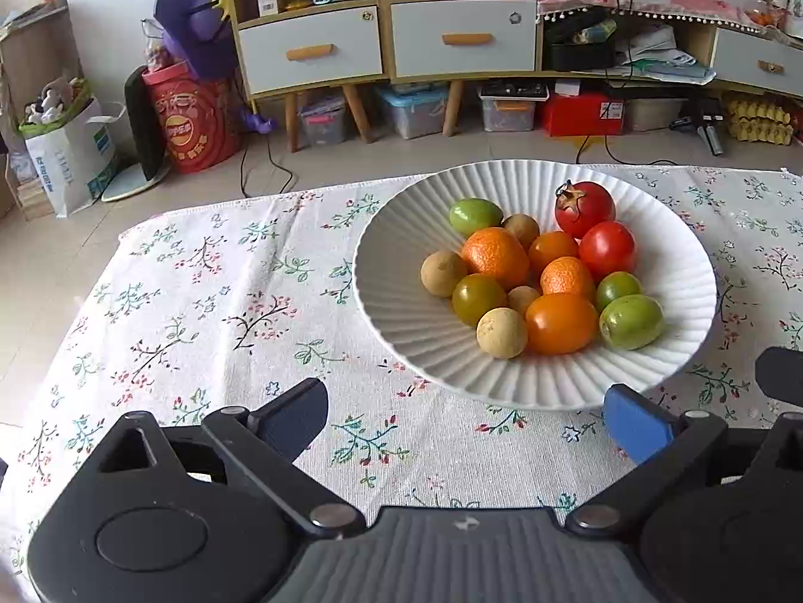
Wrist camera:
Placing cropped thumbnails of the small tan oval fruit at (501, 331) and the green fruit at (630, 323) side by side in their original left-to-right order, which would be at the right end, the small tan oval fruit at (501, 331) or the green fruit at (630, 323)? the green fruit
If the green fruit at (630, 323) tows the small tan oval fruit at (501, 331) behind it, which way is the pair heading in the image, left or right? right
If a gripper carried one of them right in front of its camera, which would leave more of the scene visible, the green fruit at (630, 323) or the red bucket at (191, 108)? the green fruit
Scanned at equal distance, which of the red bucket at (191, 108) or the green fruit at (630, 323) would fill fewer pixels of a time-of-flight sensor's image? the green fruit
